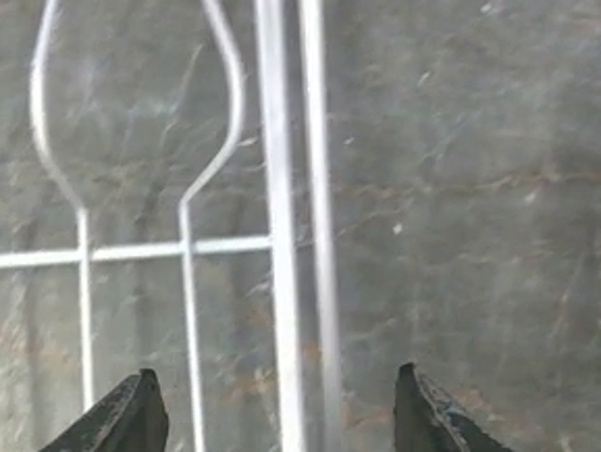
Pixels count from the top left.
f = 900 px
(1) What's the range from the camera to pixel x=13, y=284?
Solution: Depth: 0.261 metres.
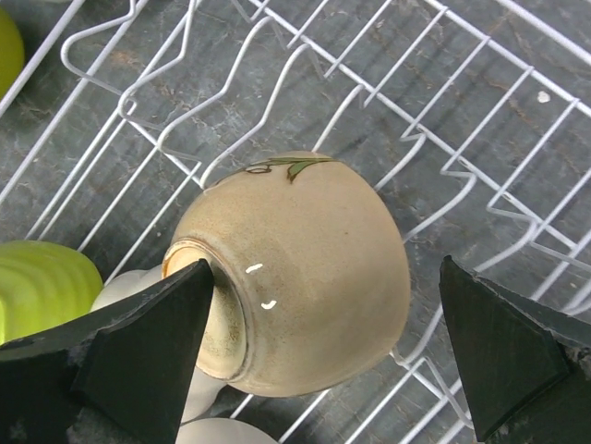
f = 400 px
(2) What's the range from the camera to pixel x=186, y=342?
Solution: Depth: 0.124 metres.
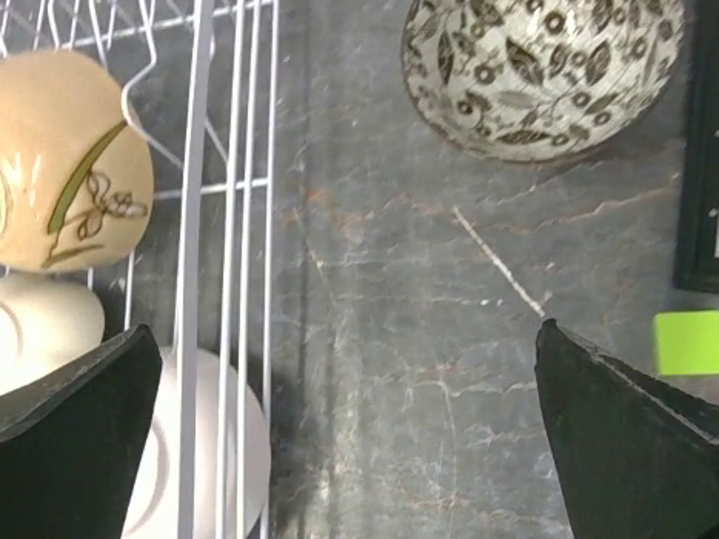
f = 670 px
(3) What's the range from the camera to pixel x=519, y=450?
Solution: Depth: 0.302 metres.
